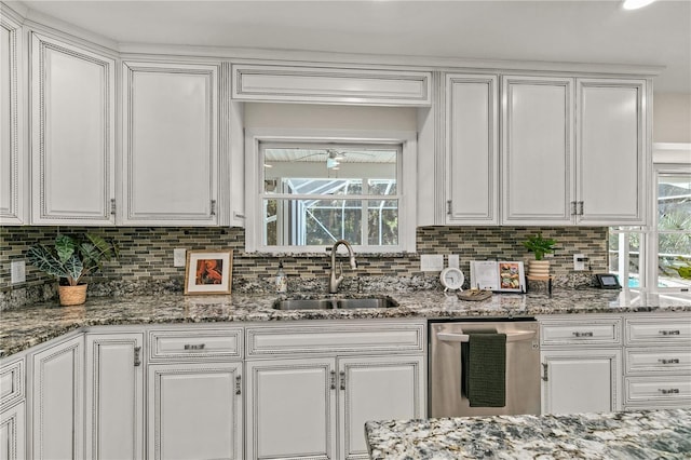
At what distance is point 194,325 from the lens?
6.66 feet

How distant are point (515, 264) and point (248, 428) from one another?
191 cm

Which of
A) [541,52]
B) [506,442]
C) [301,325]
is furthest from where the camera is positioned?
[541,52]

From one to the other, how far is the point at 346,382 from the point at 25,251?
6.17 feet

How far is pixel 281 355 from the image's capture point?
6.83 ft

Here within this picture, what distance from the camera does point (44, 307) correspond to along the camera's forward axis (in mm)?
2217

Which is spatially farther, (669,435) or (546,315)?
(546,315)

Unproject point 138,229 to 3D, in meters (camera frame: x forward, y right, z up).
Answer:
(2.65, -1.32, 0.00)

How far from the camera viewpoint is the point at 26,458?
5.19ft

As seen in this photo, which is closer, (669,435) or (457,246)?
(669,435)

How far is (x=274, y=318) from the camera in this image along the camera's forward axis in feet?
6.73

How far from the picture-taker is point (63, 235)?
238 cm

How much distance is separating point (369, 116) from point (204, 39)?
44.6 inches

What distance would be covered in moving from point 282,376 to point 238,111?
5.20 ft

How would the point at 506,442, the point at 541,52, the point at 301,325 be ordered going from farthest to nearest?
the point at 541,52 > the point at 301,325 > the point at 506,442

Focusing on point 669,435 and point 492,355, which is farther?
point 492,355

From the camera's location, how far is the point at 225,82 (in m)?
2.42

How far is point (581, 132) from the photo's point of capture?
2604 millimetres

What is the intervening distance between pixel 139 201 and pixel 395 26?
1.69 metres

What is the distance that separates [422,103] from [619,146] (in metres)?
1.29

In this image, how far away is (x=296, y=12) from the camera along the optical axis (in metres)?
2.01

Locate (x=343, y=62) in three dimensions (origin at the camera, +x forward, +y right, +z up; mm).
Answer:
(2480, -10, 1005)

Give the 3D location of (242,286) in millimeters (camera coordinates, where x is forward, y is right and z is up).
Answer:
(2723, -677, -372)
